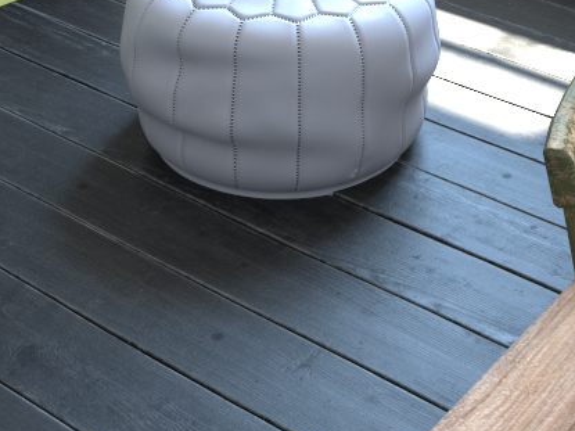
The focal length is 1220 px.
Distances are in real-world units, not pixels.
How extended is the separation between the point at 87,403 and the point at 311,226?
0.55 m

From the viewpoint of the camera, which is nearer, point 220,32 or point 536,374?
point 536,374

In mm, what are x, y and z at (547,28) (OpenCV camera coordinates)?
(631, -448, 2900)

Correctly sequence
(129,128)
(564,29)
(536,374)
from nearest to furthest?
(536,374), (129,128), (564,29)

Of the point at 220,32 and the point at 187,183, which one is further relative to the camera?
the point at 187,183

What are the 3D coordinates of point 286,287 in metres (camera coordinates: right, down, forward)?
(0.00, 0.12, 2.07)

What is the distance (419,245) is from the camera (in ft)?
7.10

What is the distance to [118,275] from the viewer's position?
2.10m

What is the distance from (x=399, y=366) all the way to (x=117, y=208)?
2.12 feet

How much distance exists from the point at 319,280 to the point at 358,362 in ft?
0.69

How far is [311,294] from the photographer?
2.05 metres

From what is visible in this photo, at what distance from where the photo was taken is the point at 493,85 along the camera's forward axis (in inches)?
105

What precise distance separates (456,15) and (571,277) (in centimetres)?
106

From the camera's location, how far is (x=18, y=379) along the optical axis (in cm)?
190

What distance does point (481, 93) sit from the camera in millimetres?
2636

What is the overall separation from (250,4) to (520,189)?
0.63m

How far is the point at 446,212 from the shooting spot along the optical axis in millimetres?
2247

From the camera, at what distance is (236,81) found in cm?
212

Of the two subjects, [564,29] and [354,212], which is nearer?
[354,212]

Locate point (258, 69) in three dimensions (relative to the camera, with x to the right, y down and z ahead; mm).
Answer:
(-51, -250, 2106)

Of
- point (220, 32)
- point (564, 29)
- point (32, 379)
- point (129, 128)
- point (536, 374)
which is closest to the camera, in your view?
point (536, 374)

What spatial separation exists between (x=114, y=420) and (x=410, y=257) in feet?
1.94

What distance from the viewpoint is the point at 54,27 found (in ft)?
9.45
